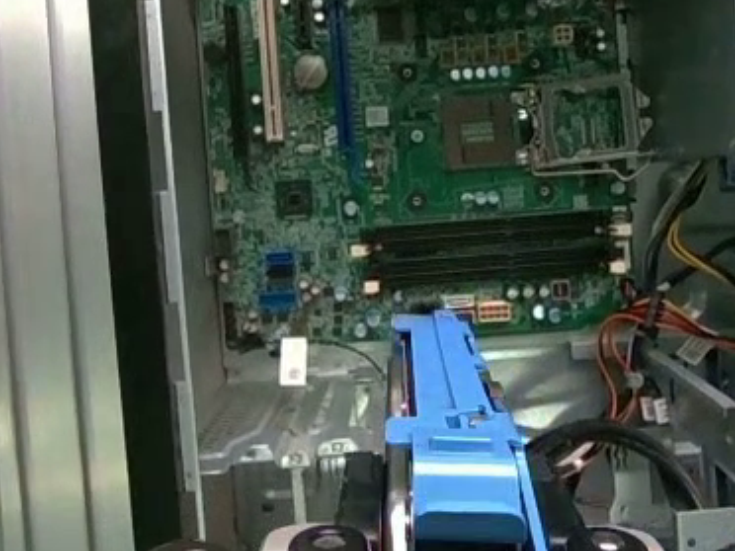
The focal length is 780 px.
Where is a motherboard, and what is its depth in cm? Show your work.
Pixel: (423, 127)
Opposite edges: (208, 144), (638, 122)
Apparent size = √((638 − 208)² + (144 − 122)²) = 431 px
Actual size ≈ 24.5 cm
Distance from the camera = focal length × actual size ÷ apparent size = 780 × 24.5 ÷ 431 = 44.3 cm
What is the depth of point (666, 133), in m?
0.408
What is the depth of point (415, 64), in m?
0.456
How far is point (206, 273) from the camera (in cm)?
44.1
